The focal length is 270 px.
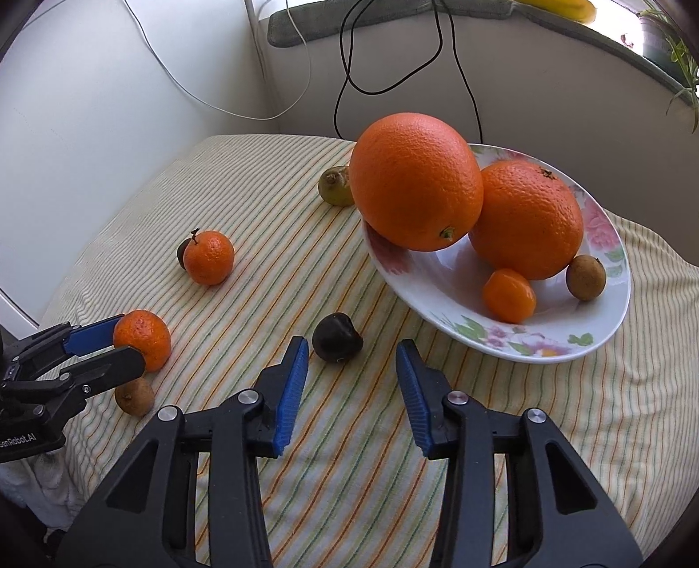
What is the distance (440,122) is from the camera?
108 millimetres

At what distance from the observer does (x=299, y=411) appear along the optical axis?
0.119 meters

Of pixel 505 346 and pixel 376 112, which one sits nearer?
pixel 505 346

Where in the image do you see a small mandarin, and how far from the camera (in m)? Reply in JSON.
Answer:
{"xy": [509, 295], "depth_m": 0.112}

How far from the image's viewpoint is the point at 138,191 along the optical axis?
1.023ft

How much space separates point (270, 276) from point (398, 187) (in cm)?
10.5

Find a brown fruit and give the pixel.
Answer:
(585, 271)

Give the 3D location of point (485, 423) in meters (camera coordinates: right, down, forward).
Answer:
(0.038, 0.039, 0.063)

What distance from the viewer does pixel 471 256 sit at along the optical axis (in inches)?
6.08

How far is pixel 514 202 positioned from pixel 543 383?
0.301 feet

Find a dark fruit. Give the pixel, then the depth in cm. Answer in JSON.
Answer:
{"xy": [337, 337], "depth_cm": 12.6}

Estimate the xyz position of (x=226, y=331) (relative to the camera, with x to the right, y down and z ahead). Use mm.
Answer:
(-74, 29, 152)

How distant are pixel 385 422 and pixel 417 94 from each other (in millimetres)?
433

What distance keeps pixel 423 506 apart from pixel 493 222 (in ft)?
0.437

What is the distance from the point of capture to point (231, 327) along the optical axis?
0.154 metres

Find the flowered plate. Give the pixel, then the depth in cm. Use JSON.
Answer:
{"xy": [547, 351], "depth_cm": 9.0}

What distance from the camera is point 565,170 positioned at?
301 mm

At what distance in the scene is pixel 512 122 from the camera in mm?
300

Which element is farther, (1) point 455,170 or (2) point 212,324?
(2) point 212,324

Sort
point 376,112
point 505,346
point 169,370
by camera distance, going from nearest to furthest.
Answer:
point 505,346, point 169,370, point 376,112

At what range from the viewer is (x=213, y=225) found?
0.218m
